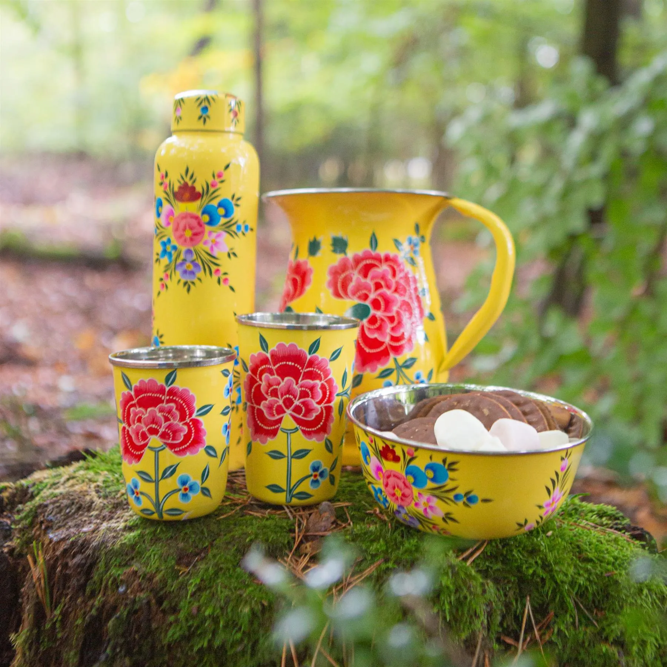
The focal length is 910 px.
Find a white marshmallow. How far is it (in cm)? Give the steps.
Location: (460, 431)
Edges: (433, 427), (488, 435)
Span in pixels = sqrt((488 - 433)^2 + (435 - 427)^2) = 56 px
True span ≈ 3.3 cm
Depth = focal length * true span / span in pixels = 910 * 3.3 / 56 = 53.6 cm
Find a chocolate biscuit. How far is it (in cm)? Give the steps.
Location: (473, 407)
Edges: (434, 405), (509, 413)
Span in pixels = sqrt((509 - 434)^2 + (413 - 405)^2) = 75 px
True span ≈ 4.7 cm
Depth = focal length * true span / span in pixels = 910 * 4.7 / 75 = 57.0 cm
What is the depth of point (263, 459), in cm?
58.8
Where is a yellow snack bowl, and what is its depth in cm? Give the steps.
Location: (460, 473)
Edges: (357, 443), (566, 495)
Span in pixels = sqrt((566 - 357)^2 + (495 - 443)^2) = 215 px
True span ≈ 12.4 cm
Depth = focal length * true span / span in pixels = 910 * 12.4 / 215 = 52.5 cm
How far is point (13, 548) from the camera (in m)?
0.617
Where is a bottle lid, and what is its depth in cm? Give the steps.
Location: (207, 112)
Edges: (173, 109), (244, 115)
Span in pixels = sqrt((244 - 173)^2 + (115 - 109)^2) = 71 px
True span ≈ 5.0 cm
Depth = focal length * true span / span in pixels = 910 * 5.0 / 71 = 64.1 cm
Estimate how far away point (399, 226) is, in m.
0.657
